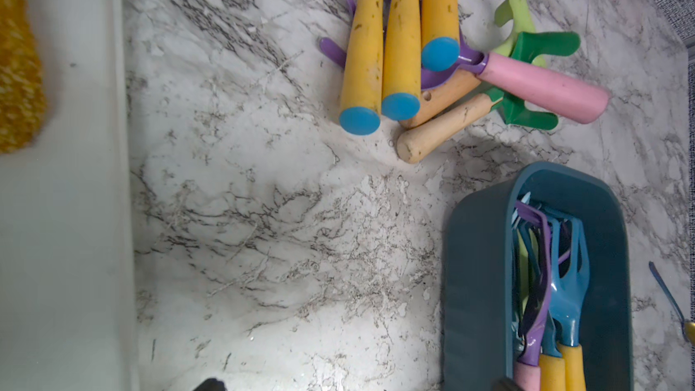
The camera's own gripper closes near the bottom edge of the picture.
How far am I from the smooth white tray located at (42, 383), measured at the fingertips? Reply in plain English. Around 13.1 cm, I'd say.
